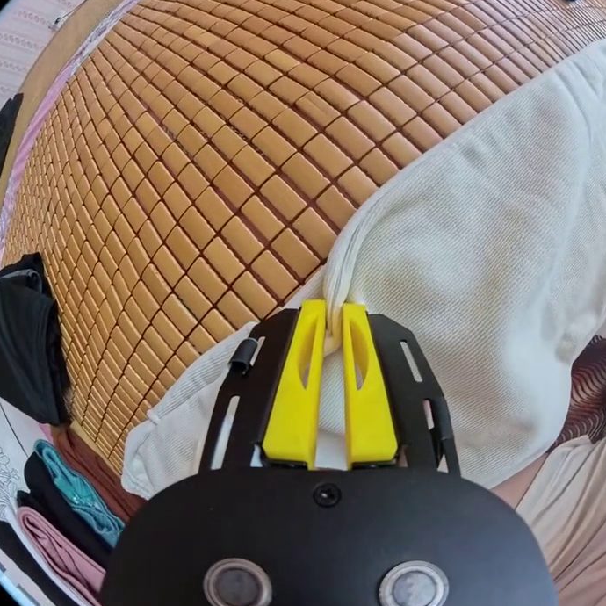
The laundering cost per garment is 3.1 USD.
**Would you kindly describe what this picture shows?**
A black gripper with yellow fingers is pinching a piece of white fabric on a tan tiled mat, with other dark and coloured fabric items lying nearby.

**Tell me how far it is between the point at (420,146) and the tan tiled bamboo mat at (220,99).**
About 22.1 centimeters.

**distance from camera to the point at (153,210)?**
About 24.7 centimeters.

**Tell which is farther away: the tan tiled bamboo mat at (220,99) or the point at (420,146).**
The tan tiled bamboo mat at (220,99).

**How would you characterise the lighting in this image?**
Bright and fairly even

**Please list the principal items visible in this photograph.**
Tiled mat, white garment, gripper, folded clothes

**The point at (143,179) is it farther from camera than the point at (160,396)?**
Nope.

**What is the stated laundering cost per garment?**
3.1 USD

